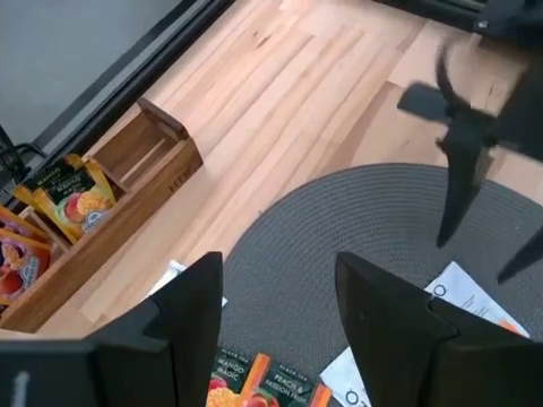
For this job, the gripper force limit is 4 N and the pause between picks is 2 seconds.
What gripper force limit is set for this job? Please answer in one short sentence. The gripper force limit is 4 N.
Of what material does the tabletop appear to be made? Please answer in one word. Wood
Need the farther of the surface at (13, 29) and the surface at (473, 221) from the camera. surface at (13, 29)
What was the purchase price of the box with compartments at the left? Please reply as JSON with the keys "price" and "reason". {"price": null, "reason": "The purchase price cannot be determined from the photo."}
How far off is the surface at (421, 223) from the wooden tray near (109, 215)? (Unit: mm) A rough figure will do. Leave out the unit. 291
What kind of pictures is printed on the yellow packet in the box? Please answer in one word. Fruit
